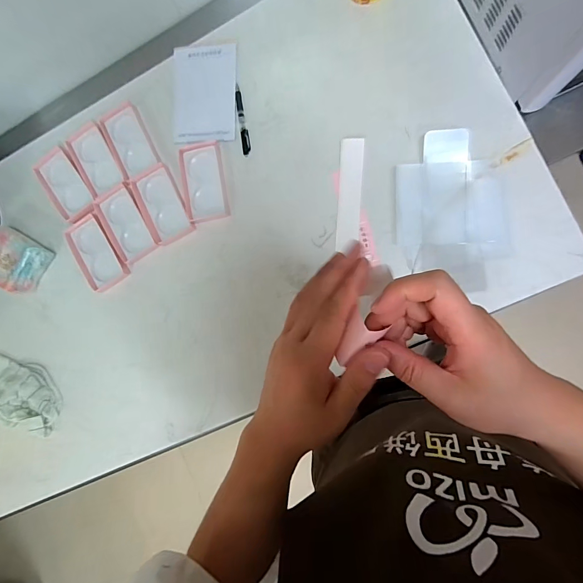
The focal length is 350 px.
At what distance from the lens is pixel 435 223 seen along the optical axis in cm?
61.5

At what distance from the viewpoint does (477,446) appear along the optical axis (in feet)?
1.075

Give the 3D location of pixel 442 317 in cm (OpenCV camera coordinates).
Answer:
(9.5, 1.6, 21.9)

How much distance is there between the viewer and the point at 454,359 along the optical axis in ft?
0.748

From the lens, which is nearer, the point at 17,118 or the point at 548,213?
the point at 548,213

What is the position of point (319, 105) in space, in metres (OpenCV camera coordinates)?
(0.052, -0.349, 0.654)

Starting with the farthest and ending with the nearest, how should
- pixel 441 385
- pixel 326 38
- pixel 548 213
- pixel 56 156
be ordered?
1. pixel 56 156
2. pixel 326 38
3. pixel 548 213
4. pixel 441 385

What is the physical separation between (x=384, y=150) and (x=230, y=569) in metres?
0.630

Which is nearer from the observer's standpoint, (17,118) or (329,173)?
(329,173)

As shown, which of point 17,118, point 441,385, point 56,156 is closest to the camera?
point 441,385

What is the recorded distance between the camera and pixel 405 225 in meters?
0.621

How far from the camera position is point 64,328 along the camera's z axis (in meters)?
0.736

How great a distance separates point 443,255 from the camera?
61.8 cm

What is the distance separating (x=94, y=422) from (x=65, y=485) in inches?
6.17

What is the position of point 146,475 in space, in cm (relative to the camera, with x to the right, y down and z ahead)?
(-81.8, 103.7, 196.2)

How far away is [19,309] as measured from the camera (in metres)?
0.750

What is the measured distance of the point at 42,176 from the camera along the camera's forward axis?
0.730m

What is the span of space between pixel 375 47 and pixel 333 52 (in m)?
0.076

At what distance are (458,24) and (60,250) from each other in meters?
0.882

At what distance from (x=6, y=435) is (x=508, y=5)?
3.962 feet

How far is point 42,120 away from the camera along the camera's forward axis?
0.875 meters

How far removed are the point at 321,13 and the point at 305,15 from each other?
30 mm

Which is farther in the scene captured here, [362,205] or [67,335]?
[67,335]
